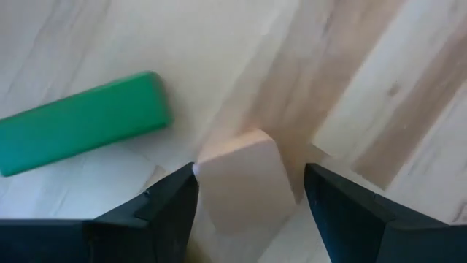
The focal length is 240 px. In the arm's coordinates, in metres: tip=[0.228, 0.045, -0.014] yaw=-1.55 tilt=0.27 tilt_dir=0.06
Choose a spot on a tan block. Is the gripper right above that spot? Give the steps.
Tan block: pixel (244, 179)
Where the gripper would land: (256, 174)
Offset right in the image ≈ -0.007 m
Offset up in the image ≈ 0.003 m
Image right, in the arm's axes = (cos(yaw), sin(yaw)) = (cos(-1.55), sin(-1.55)) = (0.021, -1.000)
Image up, in the arm's axes = (-sin(yaw), cos(yaw)) = (1.000, 0.021)
Move = offset right × image right + offset up × image up = -0.007 × (0.021, -1.000) + 0.003 × (1.000, 0.021) = (0.003, 0.007) m
Target = tip + move = (0.228, 0.045) + (0.003, 0.007) = (0.231, 0.052) m
Length of the move = √(0.003² + 0.007²) = 0.008 m
Lined up (within 0.02 m)? 0.008 < 0.02, so yes
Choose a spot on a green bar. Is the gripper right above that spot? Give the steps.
Green bar: pixel (80, 122)
Where the gripper would land: (256, 174)
Offset right in the image ≈ -0.073 m
Offset up in the image ≈ 0.026 m
Image right, in the arm's axes = (cos(yaw), sin(yaw)) = (cos(-1.55), sin(-1.55)) = (0.021, -1.000)
Image up, in the arm's axes = (-sin(yaw), cos(yaw)) = (1.000, 0.021)
Move = offset right × image right + offset up × image up = -0.073 × (0.021, -1.000) + 0.026 × (1.000, 0.021) = (0.024, 0.074) m
Target = tip + move = (0.228, 0.045) + (0.024, 0.074) = (0.252, 0.119) m
Length of the move = √(0.024² + 0.074²) = 0.078 m
Lined up (within 0.02 m)? 0.078 ≥ 0.02, so no
